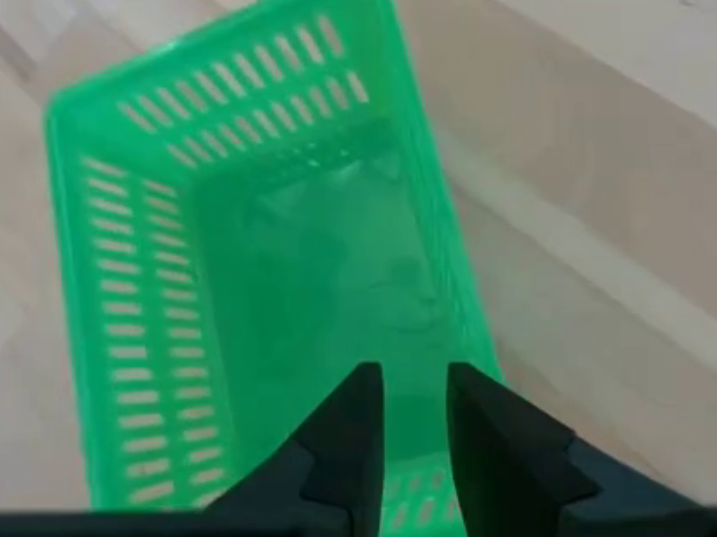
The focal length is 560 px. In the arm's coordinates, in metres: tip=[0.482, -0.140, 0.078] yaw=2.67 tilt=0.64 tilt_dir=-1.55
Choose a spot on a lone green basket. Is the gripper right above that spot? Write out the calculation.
Lone green basket: at (268, 265)
Where the gripper would land: (481, 390)
Offset right in the image ≈ -0.071 m
Offset up in the image ≈ 0.043 m
Image right, in the arm's axes = (cos(yaw), sin(yaw)) = (cos(2.67), sin(2.67)) = (-0.891, 0.454)
Image up, in the arm's axes = (-sin(yaw), cos(yaw)) = (-0.454, -0.891)
Move = offset right × image right + offset up × image up = -0.071 × (-0.891, 0.454) + 0.043 × (-0.454, -0.891) = (0.044, -0.071) m
Goal = tip + move = (0.482, -0.140) + (0.044, -0.071) = (0.526, -0.211) m
Length of the move = √(0.044² + (-0.071)²) = 0.084 m
Lined up (within 0.02 m)? 0.084 ≥ 0.02, so no
